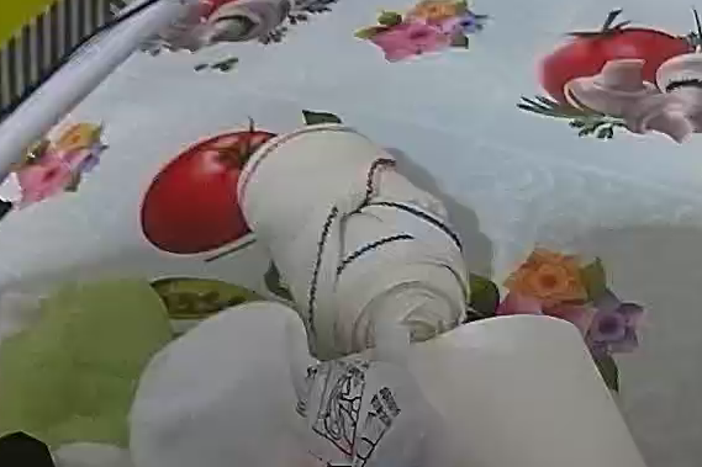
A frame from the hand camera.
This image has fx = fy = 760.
Question: Picture-wise, does getting the white roll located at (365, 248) to the green cloth located at (64, 376) require moving it down or up?
Answer: down

Question: Based on the photo, is the white roll narrow enough to grip with fingers that open to 33 millimetres? Return a boolean.
Answer: false

Question: Taking the white roll as reference, does the green cloth located at (64, 376) lie to the right or left of it in the picture?
Answer: left

